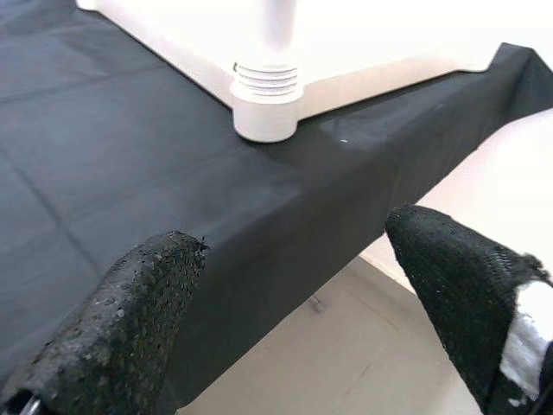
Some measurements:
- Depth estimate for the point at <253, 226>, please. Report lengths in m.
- It's 0.214 m away.
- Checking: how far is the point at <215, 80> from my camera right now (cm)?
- Roughly 31.4 cm from the viewpoint.
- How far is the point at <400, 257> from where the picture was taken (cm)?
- Close to 9.7 cm.
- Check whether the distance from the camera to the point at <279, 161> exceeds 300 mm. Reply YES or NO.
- NO
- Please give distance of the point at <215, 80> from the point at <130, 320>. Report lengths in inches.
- Straight line: 11.3 in.
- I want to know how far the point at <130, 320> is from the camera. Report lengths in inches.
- Roughly 2.4 in.
